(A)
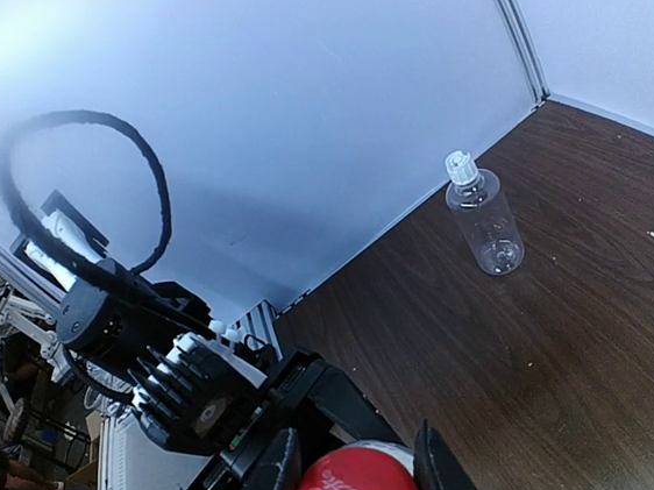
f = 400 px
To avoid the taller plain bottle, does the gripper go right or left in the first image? left
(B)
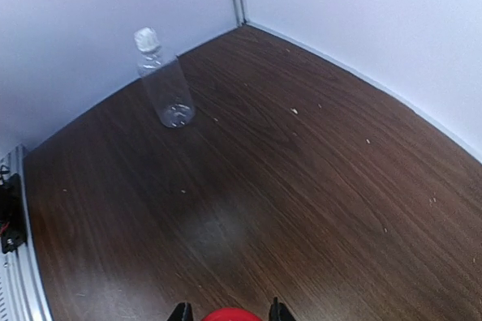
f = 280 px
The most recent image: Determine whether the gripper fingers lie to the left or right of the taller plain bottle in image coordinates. right
